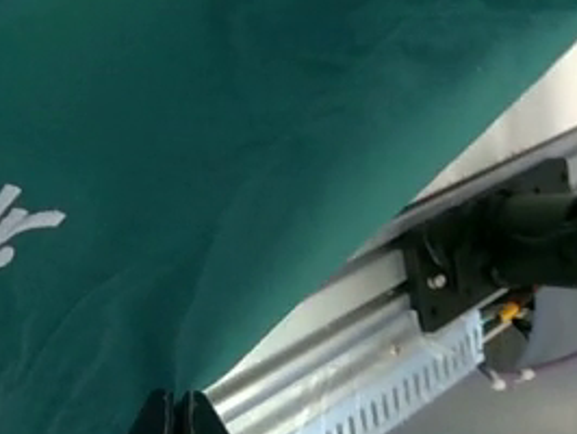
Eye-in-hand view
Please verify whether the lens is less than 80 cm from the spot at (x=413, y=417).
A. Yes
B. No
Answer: A
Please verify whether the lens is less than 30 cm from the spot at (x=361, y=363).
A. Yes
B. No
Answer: B
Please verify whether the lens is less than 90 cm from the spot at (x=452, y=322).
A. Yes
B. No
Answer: A
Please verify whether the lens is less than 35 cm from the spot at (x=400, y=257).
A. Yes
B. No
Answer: B
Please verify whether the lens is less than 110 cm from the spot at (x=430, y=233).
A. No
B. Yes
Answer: B
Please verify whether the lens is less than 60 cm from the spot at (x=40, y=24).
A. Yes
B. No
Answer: A
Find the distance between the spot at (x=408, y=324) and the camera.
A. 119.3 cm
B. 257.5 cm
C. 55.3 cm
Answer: C
